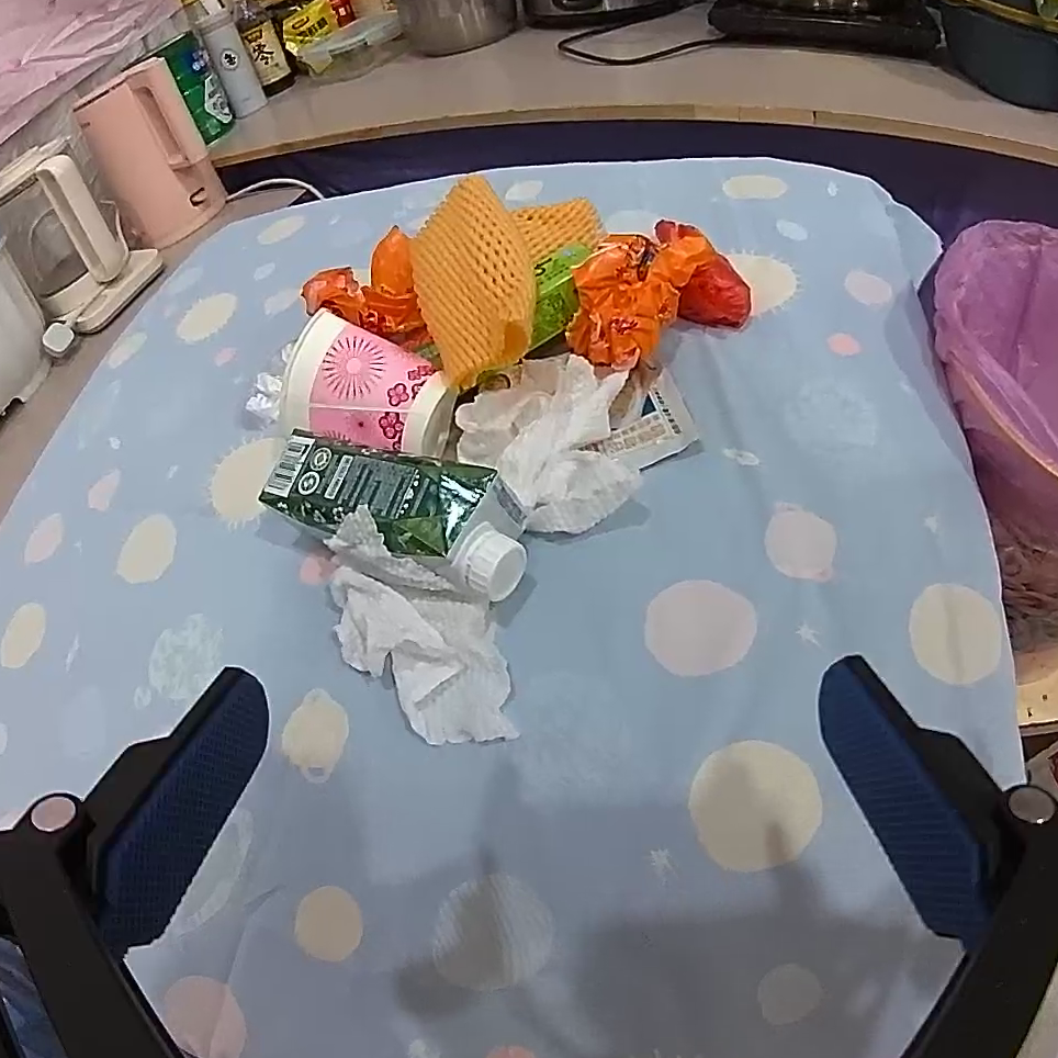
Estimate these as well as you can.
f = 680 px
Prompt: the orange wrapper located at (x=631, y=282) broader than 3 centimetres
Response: yes

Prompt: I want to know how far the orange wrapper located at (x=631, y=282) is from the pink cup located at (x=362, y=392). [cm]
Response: Just about 16.1 centimetres.

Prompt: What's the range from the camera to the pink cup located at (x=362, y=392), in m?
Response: Looks like 0.334 metres.

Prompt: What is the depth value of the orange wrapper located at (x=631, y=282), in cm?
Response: 37.0 centimetres or so.

